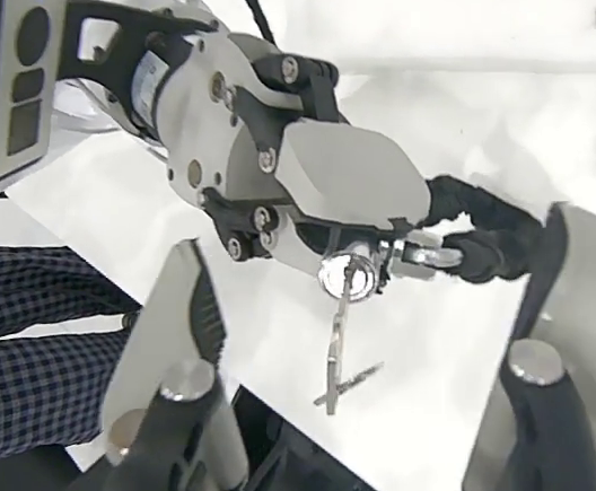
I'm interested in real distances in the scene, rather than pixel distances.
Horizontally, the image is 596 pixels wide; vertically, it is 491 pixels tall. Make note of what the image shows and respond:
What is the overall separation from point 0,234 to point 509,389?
1.983m

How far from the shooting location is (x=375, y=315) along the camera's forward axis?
0.505 m

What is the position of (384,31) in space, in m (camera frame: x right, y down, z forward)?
(0.067, -0.179, 0.438)

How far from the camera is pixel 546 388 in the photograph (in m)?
0.079

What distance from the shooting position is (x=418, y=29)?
0.422 meters

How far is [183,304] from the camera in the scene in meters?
0.116

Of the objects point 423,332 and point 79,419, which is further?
point 79,419

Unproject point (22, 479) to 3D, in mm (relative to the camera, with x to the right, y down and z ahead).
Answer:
(-515, 432, 1058)

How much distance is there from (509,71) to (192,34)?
256mm

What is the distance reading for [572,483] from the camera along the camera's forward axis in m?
0.068

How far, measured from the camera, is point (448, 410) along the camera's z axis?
0.473 metres

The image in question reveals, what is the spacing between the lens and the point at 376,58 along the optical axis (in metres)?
0.447

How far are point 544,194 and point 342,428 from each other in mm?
297

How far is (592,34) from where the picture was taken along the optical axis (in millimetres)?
352

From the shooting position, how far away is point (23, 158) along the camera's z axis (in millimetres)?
193

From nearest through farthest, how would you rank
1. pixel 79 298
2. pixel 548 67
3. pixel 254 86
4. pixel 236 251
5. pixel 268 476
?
pixel 254 86 → pixel 236 251 → pixel 548 67 → pixel 268 476 → pixel 79 298

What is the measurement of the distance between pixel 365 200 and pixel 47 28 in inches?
4.47

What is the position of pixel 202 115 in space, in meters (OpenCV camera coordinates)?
(-0.041, -0.054, 0.230)

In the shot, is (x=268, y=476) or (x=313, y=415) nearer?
(x=313, y=415)

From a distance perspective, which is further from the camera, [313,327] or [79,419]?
[79,419]

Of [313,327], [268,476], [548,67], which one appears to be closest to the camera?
[548,67]

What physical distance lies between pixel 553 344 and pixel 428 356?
0.408 metres

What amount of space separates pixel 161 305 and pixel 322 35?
0.407m
